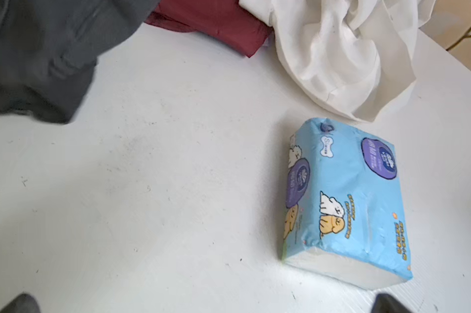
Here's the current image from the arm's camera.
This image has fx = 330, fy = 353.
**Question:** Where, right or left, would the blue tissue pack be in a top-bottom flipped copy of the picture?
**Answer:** right

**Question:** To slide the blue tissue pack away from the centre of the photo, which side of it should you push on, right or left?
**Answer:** left

